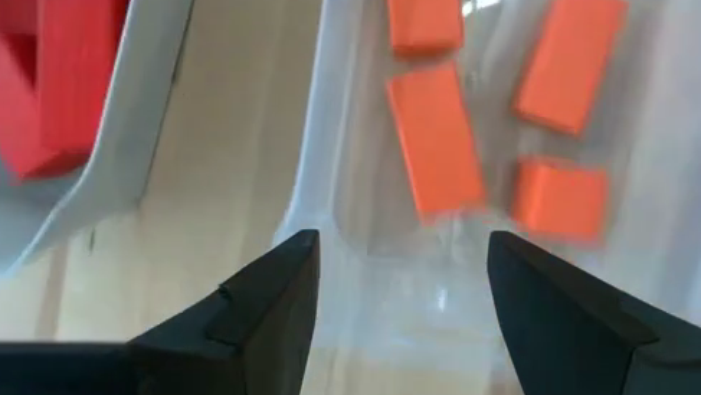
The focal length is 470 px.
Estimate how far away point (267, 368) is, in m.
0.07
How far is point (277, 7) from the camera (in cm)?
21.8
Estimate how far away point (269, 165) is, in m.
0.22
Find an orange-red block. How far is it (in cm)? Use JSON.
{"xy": [432, 22], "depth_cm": 18.7}
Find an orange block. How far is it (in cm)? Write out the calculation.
Pixel: (586, 18)
Edge pixels: (538, 44), (604, 70)
Size in the image = √((604 - 538)² + (70 - 44)²) = 71 px
Real size ≈ 3.0 cm
Distance from the camera = focal length · real size / size in the image = 470 · 3.0 / 71 = 19.9 cm
